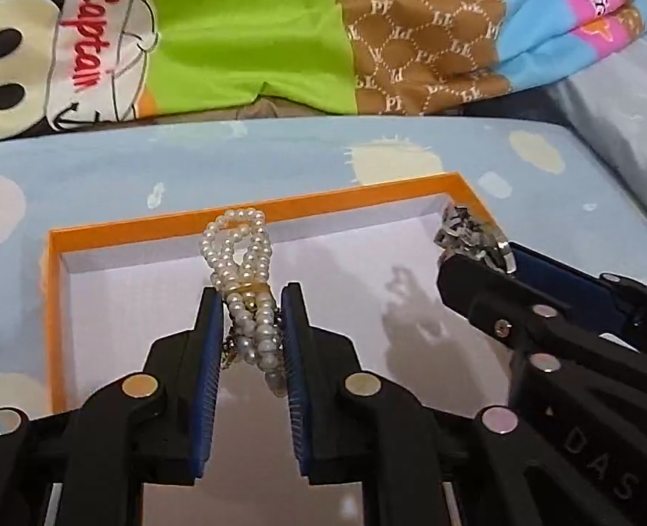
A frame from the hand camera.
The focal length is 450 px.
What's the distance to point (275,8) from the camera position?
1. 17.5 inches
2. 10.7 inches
2
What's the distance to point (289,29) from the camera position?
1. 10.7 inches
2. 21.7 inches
1
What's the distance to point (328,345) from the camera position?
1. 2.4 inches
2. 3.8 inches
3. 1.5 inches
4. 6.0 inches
2
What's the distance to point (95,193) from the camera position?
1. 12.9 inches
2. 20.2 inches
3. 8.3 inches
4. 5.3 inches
3
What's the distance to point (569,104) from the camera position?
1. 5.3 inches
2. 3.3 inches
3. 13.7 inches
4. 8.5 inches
3
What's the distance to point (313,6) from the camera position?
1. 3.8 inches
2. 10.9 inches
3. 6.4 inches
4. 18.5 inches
2
